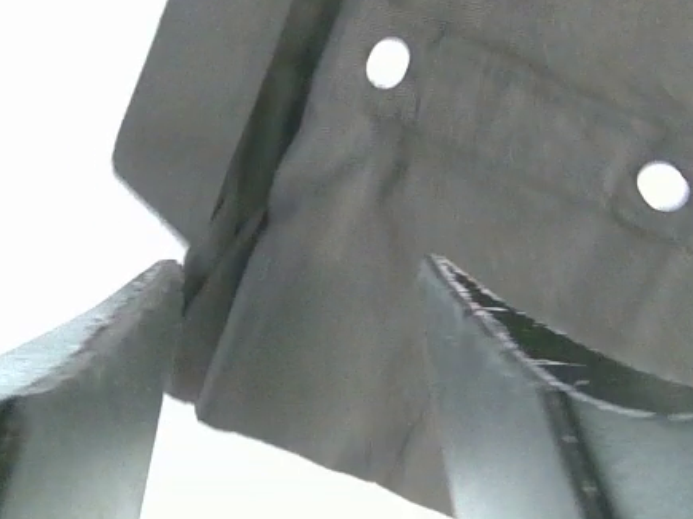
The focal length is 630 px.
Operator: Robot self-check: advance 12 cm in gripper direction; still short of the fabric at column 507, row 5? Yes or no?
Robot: No
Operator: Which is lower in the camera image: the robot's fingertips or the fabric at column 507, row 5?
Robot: The robot's fingertips
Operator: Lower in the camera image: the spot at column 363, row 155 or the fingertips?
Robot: The fingertips
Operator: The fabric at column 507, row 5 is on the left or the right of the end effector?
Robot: Right
